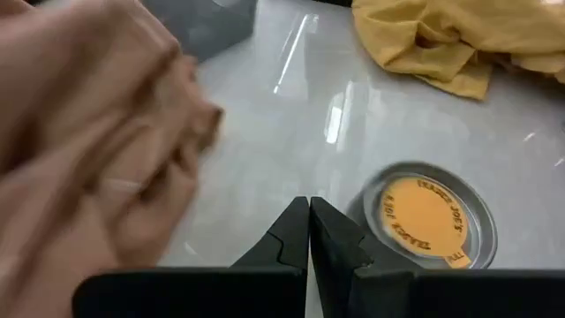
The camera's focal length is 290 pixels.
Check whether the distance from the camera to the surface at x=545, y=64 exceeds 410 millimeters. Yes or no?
no
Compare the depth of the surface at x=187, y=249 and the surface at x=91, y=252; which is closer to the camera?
the surface at x=91, y=252
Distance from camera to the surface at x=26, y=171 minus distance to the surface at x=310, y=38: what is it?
-219 millimeters
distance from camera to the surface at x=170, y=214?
192 millimeters
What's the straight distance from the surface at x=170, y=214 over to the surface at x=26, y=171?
79 millimeters
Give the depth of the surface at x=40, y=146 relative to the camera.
151 millimeters
